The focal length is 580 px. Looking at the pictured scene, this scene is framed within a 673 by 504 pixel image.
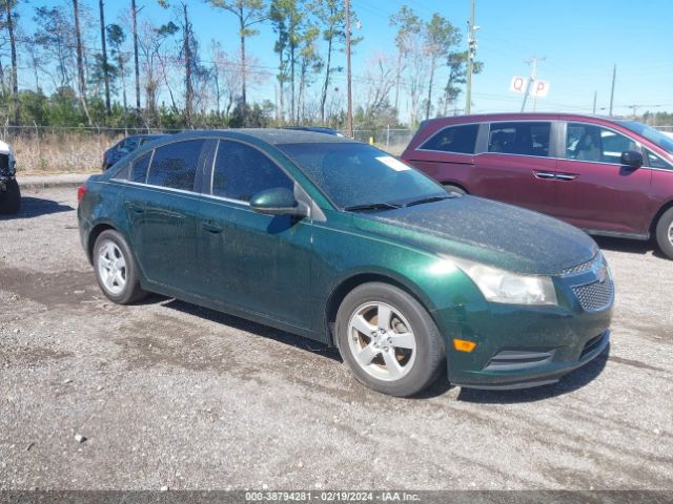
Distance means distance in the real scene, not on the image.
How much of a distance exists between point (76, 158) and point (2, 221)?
1407cm

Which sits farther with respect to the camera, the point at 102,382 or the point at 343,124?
the point at 343,124

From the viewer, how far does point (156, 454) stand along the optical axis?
9.64 feet

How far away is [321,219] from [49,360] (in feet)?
7.18

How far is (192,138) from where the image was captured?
474 cm

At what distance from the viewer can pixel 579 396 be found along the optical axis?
11.7ft

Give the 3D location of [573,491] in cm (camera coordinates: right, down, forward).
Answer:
(108, 110, 264)

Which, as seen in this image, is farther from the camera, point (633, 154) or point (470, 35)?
point (470, 35)

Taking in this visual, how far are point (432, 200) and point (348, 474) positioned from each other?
90.2 inches

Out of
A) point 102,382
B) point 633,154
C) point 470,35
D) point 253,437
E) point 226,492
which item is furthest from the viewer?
point 470,35

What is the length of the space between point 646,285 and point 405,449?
171 inches

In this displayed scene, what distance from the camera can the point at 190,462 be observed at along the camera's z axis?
9.40 ft

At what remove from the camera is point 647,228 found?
727 centimetres

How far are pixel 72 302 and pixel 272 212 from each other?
8.98ft

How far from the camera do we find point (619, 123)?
24.6 feet

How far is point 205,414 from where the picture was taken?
3346 mm

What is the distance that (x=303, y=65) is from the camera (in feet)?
165

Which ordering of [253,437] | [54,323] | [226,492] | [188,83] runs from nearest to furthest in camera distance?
[226,492]
[253,437]
[54,323]
[188,83]

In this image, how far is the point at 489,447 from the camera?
9.86 ft

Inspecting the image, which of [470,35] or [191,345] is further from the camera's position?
[470,35]

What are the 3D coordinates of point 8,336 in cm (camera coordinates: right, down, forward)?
(-257, 67, 454)

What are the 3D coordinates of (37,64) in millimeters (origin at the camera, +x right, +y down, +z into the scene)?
(-20267, -12716, 39125)

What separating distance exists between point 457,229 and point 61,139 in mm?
27533
